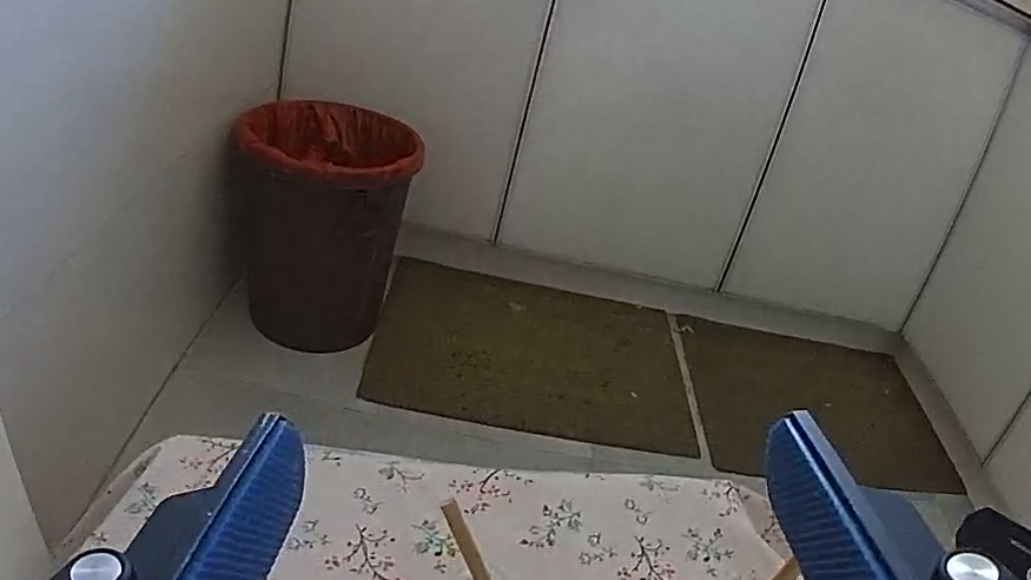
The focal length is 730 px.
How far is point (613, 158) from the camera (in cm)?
115.7
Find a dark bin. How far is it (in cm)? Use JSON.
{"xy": [326, 173], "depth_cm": 85.4}
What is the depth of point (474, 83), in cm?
110.2
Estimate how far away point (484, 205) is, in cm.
120.7
